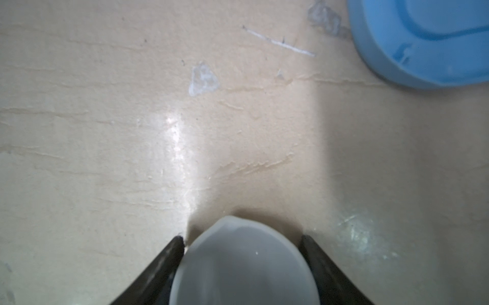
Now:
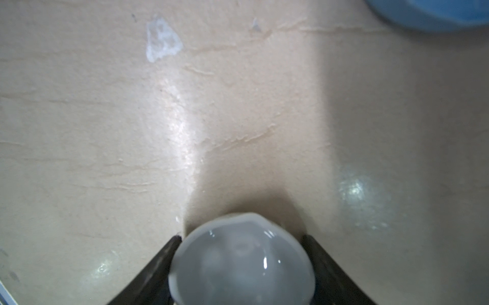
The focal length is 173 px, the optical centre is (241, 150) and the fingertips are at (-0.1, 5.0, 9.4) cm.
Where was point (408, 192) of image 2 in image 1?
[413, 222]
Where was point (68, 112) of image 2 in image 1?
[111, 132]
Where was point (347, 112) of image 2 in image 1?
[355, 147]
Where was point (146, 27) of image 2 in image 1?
[192, 69]
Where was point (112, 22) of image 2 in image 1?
[164, 64]
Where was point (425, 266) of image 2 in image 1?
[439, 302]
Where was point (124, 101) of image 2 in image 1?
[164, 125]
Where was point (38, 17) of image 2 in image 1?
[105, 57]
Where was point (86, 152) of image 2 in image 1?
[119, 168]
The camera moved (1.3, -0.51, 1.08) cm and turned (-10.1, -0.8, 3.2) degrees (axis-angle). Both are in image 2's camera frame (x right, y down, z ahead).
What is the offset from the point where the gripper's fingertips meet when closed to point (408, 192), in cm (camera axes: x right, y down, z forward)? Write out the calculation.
Match in image 1: (413, 222)
Lens distortion: small, but non-square pixels can throw off triangulation
Estimated depth ~ 8.5 cm
Right of the camera ~ 8.2 cm
Down from the camera ~ 1.9 cm
From the fingertips = (right, down, depth) - fingertips = (8.2, 1.9, 8.5) - (-0.1, 5.0, 9.4) = (8.3, -3.1, -0.9) cm
Between the fingers? no
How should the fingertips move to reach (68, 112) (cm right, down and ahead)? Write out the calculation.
Match in image 1: (111, 132)
Lens distortion: small
Without the rotation = (111, 132) rotated by (10.1, 0.8, -3.2) degrees = (109, 108)
Parallax in x = 109 - 68 = 41 px
Pixels from centre = 109 - 241 = -132 px
Depth = (focal length * move right - pixels from centre * move ahead) / parallax = (173 * 1.3 - (-132) * 1.08) / 41 = (224.9 - (-142.56)) / 41 = 367.46 / 41 = 9.0 cm
Right of the camera ~ -9.1 cm
Down from the camera ~ -1.8 cm
From the fingertips = (right, down, depth) - fingertips = (-9.1, -1.8, 9.0) - (-0.1, 5.0, 9.4) = (-9.0, -6.8, -0.4) cm
Between the fingers? no
